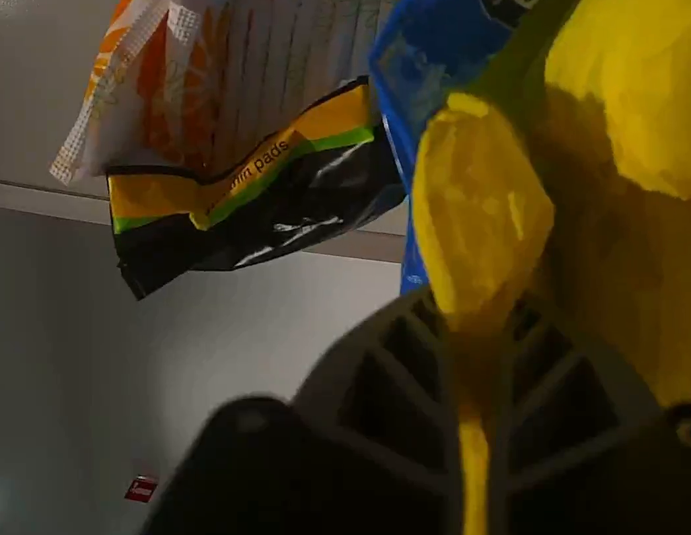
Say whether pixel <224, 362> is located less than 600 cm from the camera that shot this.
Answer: yep
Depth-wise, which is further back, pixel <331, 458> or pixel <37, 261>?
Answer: pixel <37, 261>
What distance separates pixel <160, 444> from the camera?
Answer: 320.9 cm
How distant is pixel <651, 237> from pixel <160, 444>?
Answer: 333.6 cm
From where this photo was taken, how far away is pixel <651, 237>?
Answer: 10.5 cm
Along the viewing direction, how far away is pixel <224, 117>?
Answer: 22.7 cm
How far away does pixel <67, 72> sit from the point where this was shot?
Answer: 78.2 cm
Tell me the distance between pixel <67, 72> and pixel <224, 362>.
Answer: 219.5 cm
